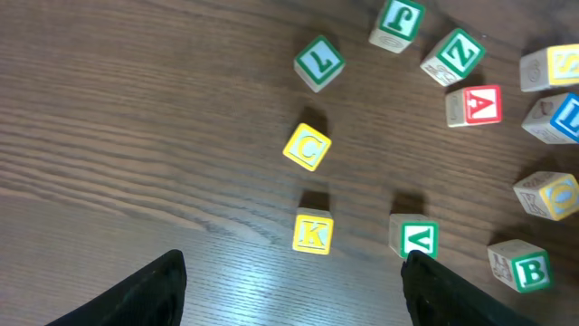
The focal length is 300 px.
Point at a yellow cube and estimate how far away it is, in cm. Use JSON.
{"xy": [308, 145], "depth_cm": 23.6}
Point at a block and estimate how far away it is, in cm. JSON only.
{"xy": [457, 53], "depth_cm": 23.1}
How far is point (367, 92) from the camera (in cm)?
26.4
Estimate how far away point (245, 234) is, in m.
0.272
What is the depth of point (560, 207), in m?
0.234
